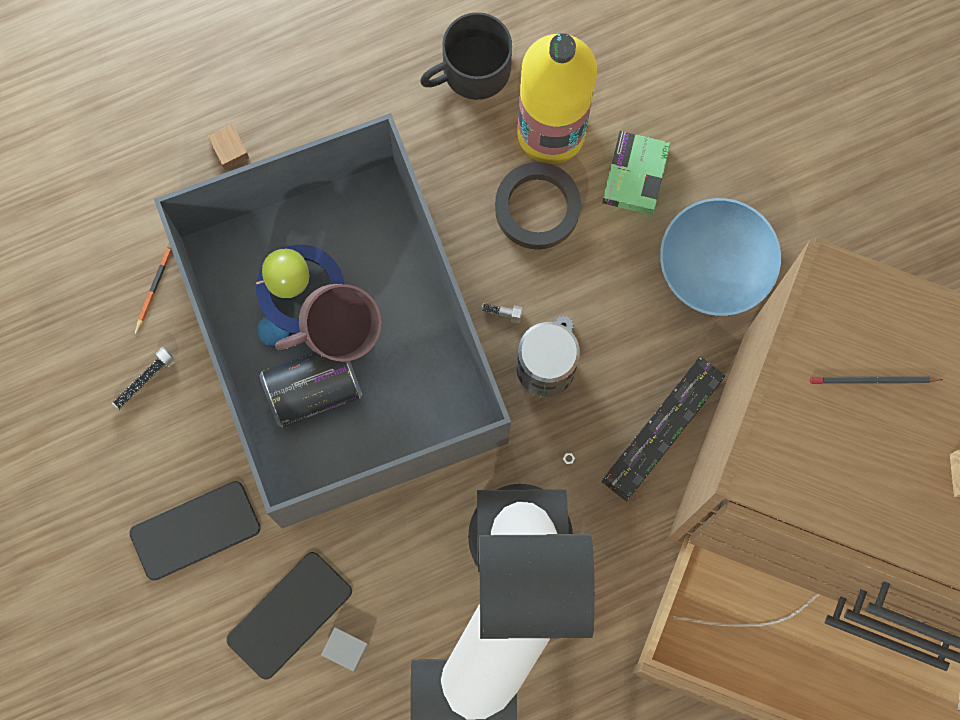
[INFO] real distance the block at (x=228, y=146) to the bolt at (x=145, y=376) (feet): 1
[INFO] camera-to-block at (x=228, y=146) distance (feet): 8
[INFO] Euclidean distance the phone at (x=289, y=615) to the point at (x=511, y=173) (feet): 2
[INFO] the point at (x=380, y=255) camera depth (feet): 8
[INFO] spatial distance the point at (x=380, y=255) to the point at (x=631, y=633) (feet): 2
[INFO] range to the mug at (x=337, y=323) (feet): 7
